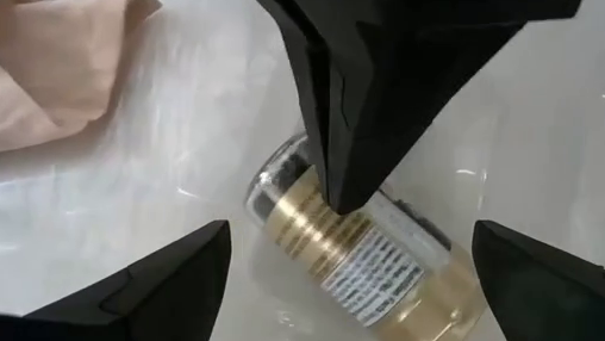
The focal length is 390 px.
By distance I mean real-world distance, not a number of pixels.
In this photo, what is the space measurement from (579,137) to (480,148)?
0.065m

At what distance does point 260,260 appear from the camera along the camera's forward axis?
22.7 cm

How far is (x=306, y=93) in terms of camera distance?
0.111 meters

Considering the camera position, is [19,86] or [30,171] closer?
[19,86]

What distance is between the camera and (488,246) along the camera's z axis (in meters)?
0.094

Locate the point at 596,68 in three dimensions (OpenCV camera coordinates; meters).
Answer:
(0.195, -0.068, 0.244)

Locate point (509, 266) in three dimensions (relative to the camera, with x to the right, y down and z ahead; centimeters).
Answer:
(4.8, 2.2, 8.6)

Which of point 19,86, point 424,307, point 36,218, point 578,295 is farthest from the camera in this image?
point 36,218

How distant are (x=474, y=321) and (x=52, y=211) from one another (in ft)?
0.788

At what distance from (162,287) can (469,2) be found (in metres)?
0.071

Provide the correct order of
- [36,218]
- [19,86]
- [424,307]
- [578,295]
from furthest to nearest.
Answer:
[36,218] → [19,86] → [424,307] → [578,295]

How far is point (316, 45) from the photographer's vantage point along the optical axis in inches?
3.86

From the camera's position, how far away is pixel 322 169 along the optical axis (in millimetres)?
121

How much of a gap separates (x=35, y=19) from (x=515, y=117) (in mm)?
298

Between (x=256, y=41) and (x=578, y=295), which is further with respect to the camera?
(x=256, y=41)

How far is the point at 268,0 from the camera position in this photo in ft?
0.309

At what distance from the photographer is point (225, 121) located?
246 mm

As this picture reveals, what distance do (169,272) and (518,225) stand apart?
218 millimetres

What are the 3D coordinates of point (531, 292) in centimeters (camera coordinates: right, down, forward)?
(4.8, 2.6, 7.8)

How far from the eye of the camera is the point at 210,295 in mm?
91

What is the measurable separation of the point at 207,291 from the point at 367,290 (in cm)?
8.9

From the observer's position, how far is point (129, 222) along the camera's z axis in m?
0.235

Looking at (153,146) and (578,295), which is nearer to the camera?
(578,295)
